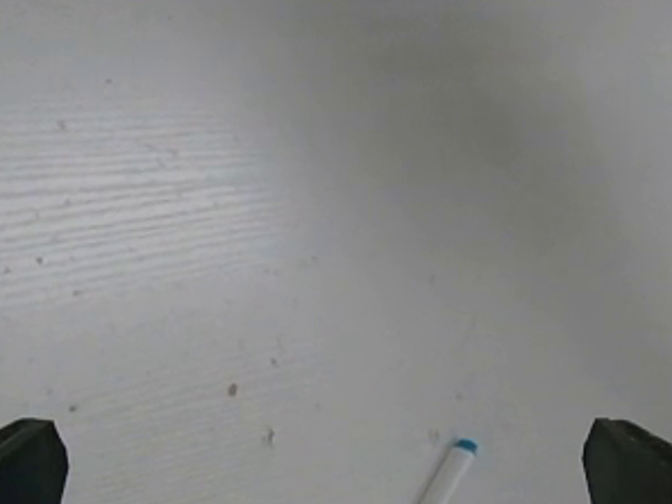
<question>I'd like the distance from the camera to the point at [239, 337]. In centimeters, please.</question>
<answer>39.9cm</answer>
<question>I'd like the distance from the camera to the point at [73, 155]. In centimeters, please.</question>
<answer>38.6cm</answer>
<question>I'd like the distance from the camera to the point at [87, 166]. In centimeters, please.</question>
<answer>38.8cm</answer>
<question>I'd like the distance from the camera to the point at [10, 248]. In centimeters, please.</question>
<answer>36.1cm</answer>
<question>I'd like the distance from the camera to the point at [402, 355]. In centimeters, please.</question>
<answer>43.7cm</answer>
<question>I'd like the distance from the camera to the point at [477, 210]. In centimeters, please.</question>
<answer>48.8cm</answer>
